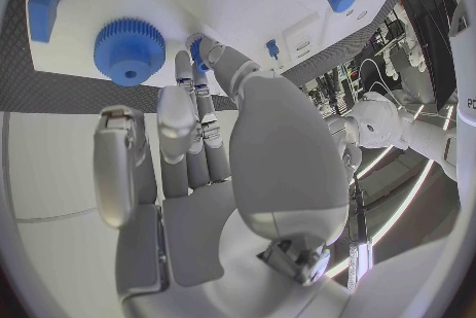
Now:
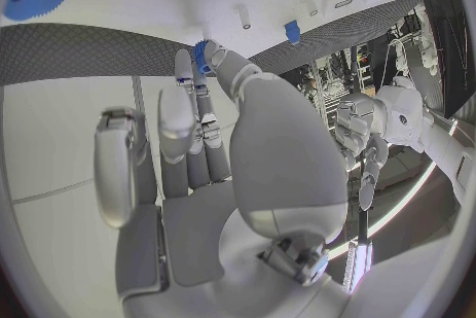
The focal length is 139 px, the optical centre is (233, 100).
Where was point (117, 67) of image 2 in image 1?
[150, 109]
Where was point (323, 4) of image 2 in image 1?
[289, 57]
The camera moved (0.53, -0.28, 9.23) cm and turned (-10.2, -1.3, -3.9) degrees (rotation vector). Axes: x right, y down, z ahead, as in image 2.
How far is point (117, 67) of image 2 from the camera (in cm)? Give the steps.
Match in image 1: (150, 109)
Lens distortion: too large to triangulate
Depth by eye: about 15.1 cm
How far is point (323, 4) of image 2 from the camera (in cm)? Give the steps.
Match in image 1: (289, 57)
Lens distortion: too large to triangulate
Depth by eye: about 13.7 cm
